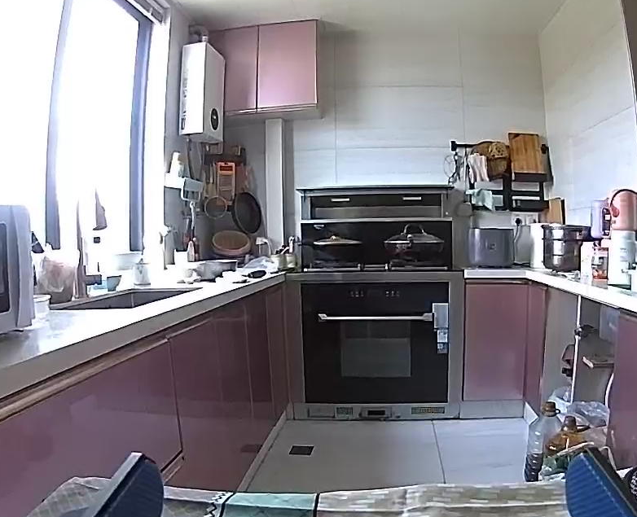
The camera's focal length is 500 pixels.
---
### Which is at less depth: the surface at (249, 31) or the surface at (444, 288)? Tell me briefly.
The surface at (444, 288) is nearer the lens.

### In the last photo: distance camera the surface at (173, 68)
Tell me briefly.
252 centimetres, roughly.

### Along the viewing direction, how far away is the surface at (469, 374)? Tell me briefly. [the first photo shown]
Depth: 249 centimetres.

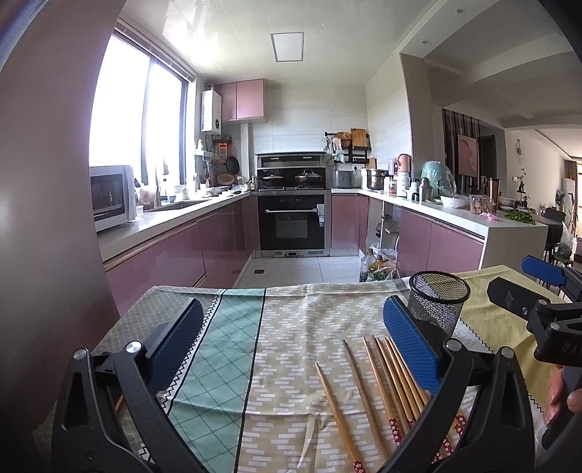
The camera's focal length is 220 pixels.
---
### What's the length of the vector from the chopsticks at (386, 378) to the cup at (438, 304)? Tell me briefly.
About 11 centimetres.

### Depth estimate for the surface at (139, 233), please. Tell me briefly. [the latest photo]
Estimated at 64 centimetres.

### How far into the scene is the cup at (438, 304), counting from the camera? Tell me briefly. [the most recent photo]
Roughly 21 centimetres from the viewpoint.

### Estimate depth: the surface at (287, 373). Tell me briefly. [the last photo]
Approximately 24 centimetres.

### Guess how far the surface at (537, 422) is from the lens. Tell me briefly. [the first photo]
171 centimetres from the camera.

